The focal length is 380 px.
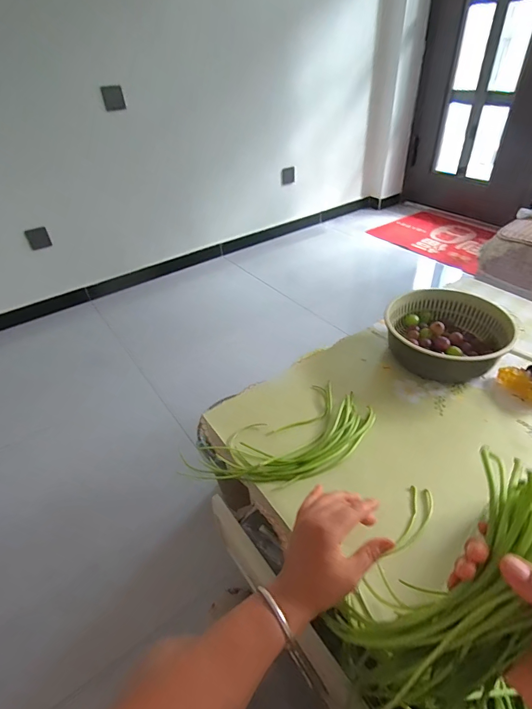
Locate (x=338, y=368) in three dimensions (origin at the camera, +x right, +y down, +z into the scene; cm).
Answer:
(13.7, 2.7, 71.1)

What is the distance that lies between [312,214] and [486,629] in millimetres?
2594

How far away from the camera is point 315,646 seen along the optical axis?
1.841 ft

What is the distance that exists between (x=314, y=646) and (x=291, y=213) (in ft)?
7.885

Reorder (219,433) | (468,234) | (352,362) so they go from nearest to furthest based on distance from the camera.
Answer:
1. (219,433)
2. (352,362)
3. (468,234)

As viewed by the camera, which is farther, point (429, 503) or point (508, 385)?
point (508, 385)

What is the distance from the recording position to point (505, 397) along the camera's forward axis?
0.630 meters

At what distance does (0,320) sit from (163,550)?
110.1cm

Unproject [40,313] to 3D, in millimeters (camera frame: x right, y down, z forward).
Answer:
(-952, -171, 1639)

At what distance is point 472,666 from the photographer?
27.7 centimetres

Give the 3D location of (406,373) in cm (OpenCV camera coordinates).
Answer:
(26.1, 3.6, 70.1)

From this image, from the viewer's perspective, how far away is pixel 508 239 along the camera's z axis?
1.255m

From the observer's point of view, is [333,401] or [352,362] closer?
[333,401]

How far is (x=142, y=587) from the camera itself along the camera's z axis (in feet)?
3.568

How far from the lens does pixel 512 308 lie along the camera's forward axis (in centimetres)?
83.7

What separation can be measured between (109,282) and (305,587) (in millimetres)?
1732

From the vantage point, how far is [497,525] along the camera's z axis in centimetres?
28.9

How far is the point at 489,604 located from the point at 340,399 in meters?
0.391

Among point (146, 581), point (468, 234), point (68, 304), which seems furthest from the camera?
point (468, 234)

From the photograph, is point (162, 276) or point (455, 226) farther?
point (455, 226)

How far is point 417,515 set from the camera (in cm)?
48.5

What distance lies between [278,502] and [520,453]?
370 mm

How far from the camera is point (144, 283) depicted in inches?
76.53
